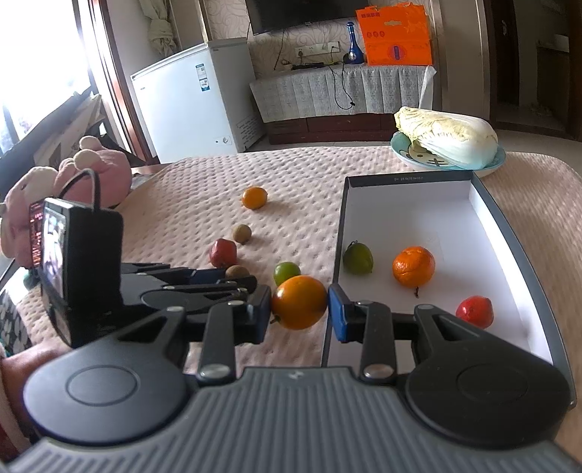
The range from the camera to the surface at (304, 77) is 1.57 m.
From the viewpoint of this photo, the surface at (147, 52) is 1.88 m away.
The surface at (446, 44) sits 1.35 m from the camera.
